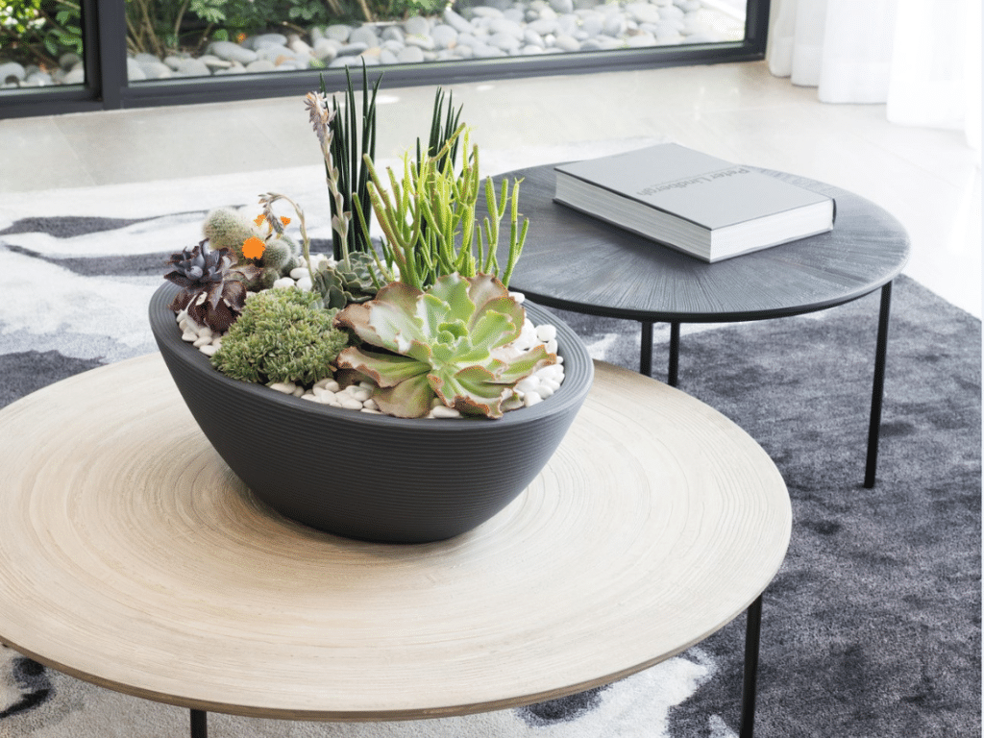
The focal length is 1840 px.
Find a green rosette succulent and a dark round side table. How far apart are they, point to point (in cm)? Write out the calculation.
Green rosette succulent: at (441, 346), depth ≈ 205.3 cm
Dark round side table: at (707, 288), depth ≈ 263.8 cm
Difference in the image plane ≈ 37.6 cm
Depth difference = 263.8 - 205.3 = 58.5 cm
Distance = √(difference in the image plane² + depth difference²) = √(37.6² + 58.5²) = 69.5 cm
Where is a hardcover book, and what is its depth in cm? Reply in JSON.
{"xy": [694, 201], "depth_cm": 281.1}
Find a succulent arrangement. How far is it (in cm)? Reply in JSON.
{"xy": [369, 285], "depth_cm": 218.7}
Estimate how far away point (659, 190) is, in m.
2.85
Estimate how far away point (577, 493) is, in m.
2.24
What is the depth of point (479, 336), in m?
2.08
